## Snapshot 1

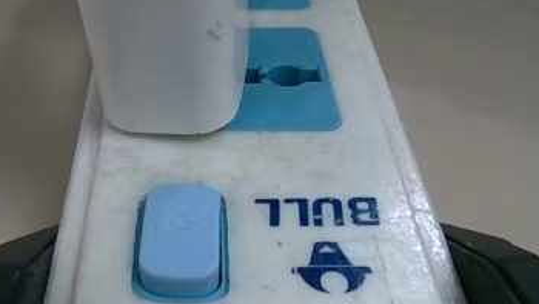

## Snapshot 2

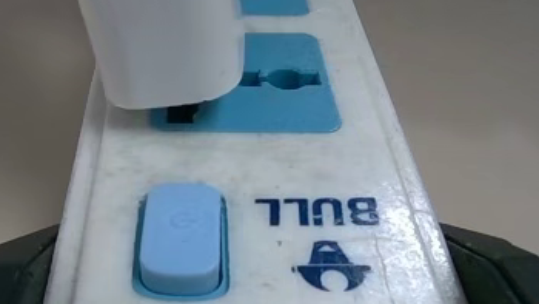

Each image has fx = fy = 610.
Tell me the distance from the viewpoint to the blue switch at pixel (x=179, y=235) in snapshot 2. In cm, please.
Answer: 8
